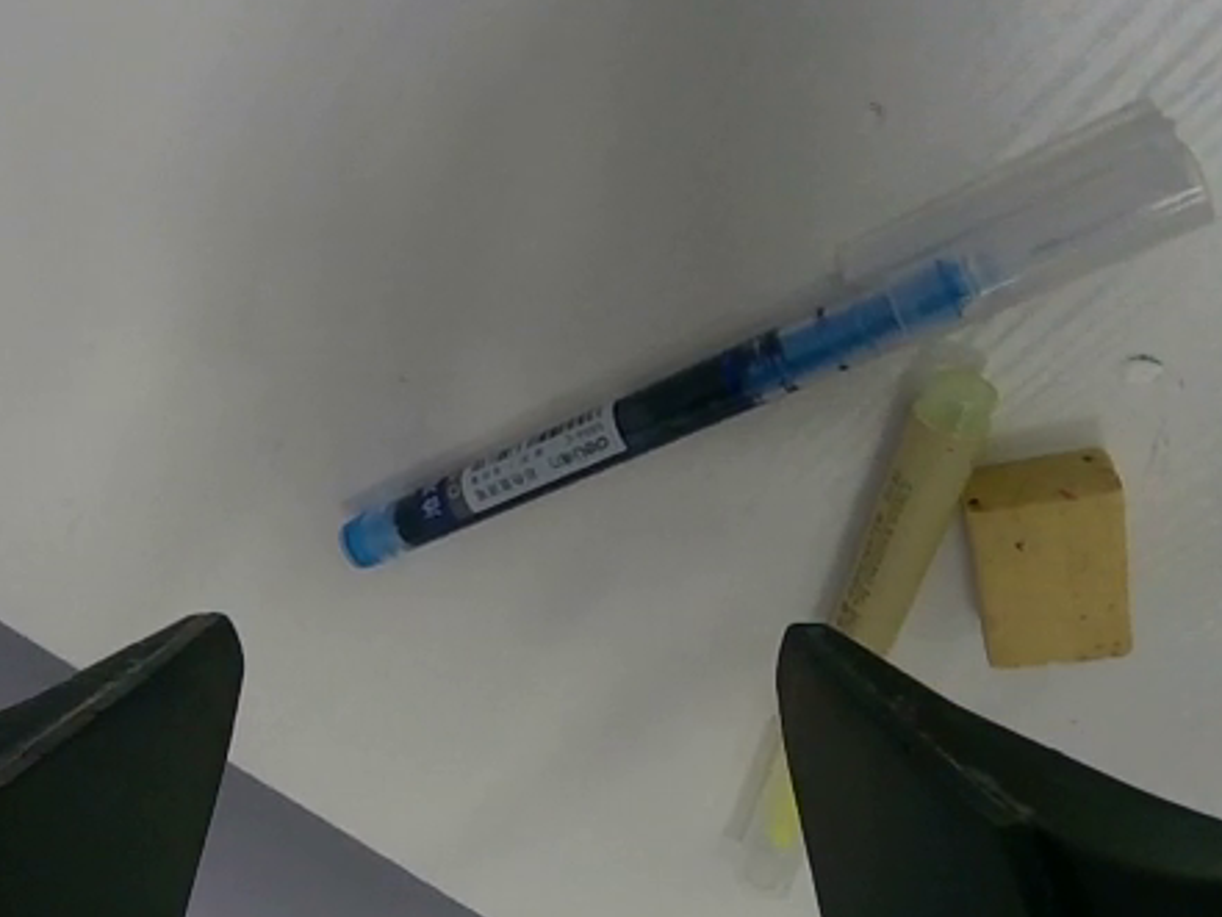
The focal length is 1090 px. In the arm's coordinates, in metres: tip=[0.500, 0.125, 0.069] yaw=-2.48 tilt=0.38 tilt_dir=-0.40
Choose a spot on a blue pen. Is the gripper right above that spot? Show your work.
Blue pen: pixel (655, 408)
Where the gripper would land: (567, 486)
Error right in the picture ≈ 0.014 m
Error up in the picture ≈ 0.020 m
Picture right, in the arm's axes = (cos(yaw), sin(yaw)) = (cos(-2.48), sin(-2.48)) = (-0.789, -0.614)
Picture up, in the arm's axes = (-sin(yaw), cos(yaw)) = (0.614, -0.789)
Move = error right × picture right + error up × picture up = 0.014 × (-0.789, -0.614) + 0.020 × (0.614, -0.789) = (0.001, -0.024) m
Goal = tip + move = (0.500, 0.125) + (0.001, -0.024) = (0.501, 0.101) m
Distance to move = √(0.001² + (-0.024)²) = 0.024 m
Lined up (within 0.02 m)? 0.024 ≥ 0.02, so no
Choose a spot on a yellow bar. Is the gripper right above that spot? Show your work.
Yellow bar: pixel (904, 533)
Where the gripper would land: (567, 486)
Error right in the picture ≈ 0.055 m
Error up in the picture ≈ 0.002 m
Picture right, in the arm's axes = (cos(yaw), sin(yaw)) = (cos(-2.48), sin(-2.48)) = (-0.789, -0.614)
Picture up, in the arm's axes = (-sin(yaw), cos(yaw)) = (0.614, -0.789)
Move = error right × picture right + error up × picture up = 0.055 × (-0.789, -0.614) + 0.002 × (0.614, -0.789) = (-0.042, -0.035) m
Goal = tip + move = (0.500, 0.125) + (-0.042, -0.035) = (0.458, 0.090) m
Distance to move = √((-0.042)² + (-0.035)²) = 0.055 m
Lined up (within 0.02 m)? 0.055 ≥ 0.02, so no
